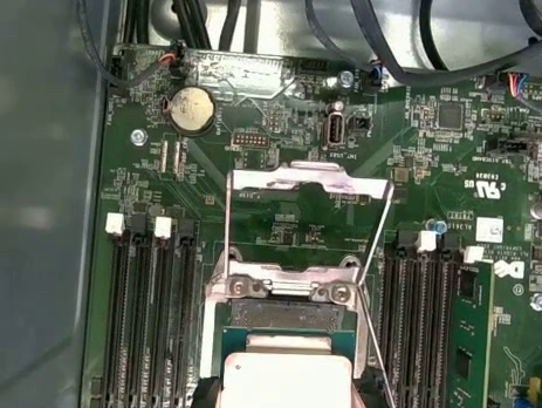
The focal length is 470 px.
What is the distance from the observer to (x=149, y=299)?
0.208 metres

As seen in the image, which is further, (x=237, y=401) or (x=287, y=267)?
(x=287, y=267)

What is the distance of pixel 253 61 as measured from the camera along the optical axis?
219 mm

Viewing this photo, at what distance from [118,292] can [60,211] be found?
1.98 inches

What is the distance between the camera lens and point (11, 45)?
12.3 cm

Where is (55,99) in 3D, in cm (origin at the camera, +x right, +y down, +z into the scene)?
(-7.6, -3.7, 16.1)

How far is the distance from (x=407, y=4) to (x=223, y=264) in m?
0.162

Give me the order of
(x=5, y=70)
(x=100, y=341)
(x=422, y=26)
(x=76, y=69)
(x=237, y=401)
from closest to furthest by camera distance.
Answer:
1. (x=5, y=70)
2. (x=237, y=401)
3. (x=76, y=69)
4. (x=100, y=341)
5. (x=422, y=26)

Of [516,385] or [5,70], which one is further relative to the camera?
[516,385]

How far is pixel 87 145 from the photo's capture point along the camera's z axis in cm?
19.8

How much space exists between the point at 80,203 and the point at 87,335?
6.1 cm

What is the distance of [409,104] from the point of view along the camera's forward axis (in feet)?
0.733

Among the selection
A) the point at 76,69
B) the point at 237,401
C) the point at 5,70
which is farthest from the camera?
the point at 76,69

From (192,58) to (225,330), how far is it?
12.8cm

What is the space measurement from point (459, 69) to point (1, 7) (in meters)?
0.187

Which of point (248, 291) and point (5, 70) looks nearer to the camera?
point (5, 70)

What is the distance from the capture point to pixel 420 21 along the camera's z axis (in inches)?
9.17

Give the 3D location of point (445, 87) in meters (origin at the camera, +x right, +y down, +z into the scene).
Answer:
(0.084, -0.056, 0.225)

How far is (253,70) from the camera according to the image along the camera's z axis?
219mm

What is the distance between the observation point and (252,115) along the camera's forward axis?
0.218m

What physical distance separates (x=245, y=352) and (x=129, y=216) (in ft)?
0.297

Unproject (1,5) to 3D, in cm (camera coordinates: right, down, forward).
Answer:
(-6.9, -5.1, 11.6)

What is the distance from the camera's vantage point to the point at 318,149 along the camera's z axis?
0.219 meters
